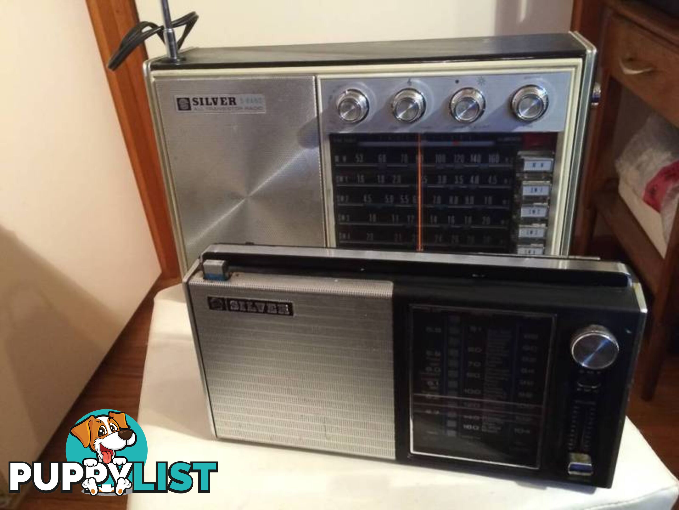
From this vantage point, how far off is the silver brand badge at (x=222, y=103)? Roughly is fine.

69 centimetres.

Tell me how wide the radio dial at (x=594, y=347) is. Roughly is fine.

3 centimetres.

Whats the length of the black and silver radio at (x=418, y=357)
Roughly is fine.

26 centimetres.

Please compute the straight-line distance between the silver brand badge at (x=222, y=103) and the radio dial at (x=594, y=347). Roughly is fine.

34 centimetres.

Which of these two is the bigger thing: the silver brand badge at (x=222, y=103), the chrome trim at (x=429, y=257)?

The chrome trim.

